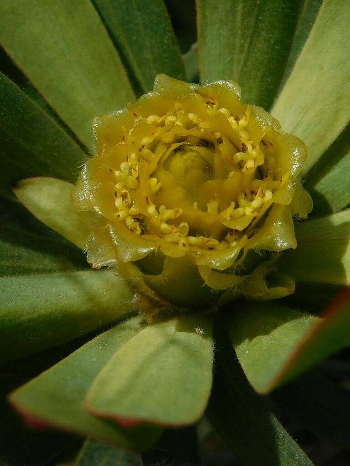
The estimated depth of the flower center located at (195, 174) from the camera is 7.4 cm.
